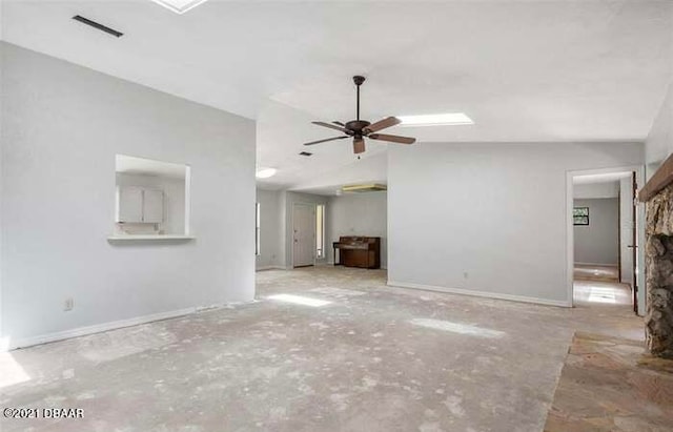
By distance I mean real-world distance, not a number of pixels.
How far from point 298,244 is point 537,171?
6.67 metres

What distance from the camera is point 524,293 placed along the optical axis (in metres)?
5.92

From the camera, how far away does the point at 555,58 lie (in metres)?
2.85

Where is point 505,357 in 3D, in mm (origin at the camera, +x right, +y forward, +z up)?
(1487, 3279, -1251)

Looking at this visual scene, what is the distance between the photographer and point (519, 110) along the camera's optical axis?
4.27 m

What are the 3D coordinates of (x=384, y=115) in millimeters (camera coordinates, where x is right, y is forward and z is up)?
(663, 5160, 1400)

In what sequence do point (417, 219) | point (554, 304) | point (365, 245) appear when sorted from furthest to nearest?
point (365, 245), point (417, 219), point (554, 304)

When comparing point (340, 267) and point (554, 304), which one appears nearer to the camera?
point (554, 304)

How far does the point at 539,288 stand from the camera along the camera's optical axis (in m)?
5.79

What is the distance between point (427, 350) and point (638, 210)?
3693mm

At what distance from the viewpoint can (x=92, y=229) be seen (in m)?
3.93

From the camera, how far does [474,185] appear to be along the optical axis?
6449mm

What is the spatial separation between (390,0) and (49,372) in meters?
3.66

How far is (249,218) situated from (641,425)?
191 inches

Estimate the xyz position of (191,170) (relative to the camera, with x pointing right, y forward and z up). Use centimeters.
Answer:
(-190, 490, 60)

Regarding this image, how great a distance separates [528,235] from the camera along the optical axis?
5.91 meters

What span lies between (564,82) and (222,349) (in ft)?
12.8

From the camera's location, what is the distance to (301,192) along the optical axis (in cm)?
1089

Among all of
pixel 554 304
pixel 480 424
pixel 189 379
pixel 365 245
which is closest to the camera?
pixel 480 424

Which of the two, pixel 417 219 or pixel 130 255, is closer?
pixel 130 255

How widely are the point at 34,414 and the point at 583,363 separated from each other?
390 centimetres

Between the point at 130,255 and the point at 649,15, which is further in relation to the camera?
the point at 130,255

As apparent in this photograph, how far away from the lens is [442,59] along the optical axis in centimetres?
317
